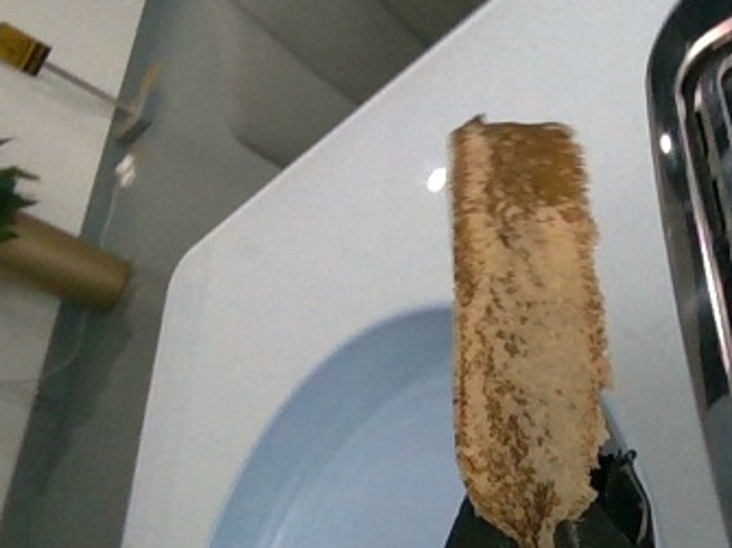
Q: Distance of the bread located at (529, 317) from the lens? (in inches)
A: Roughly 3.7 in.
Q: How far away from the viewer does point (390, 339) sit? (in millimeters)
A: Roughly 288 mm.
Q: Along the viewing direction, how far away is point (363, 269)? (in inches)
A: Roughly 31.0 in.
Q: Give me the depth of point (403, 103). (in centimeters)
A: Roughly 84.1 cm.
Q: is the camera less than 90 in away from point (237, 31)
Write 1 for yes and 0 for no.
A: 1
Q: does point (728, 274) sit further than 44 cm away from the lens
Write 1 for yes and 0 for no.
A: 0
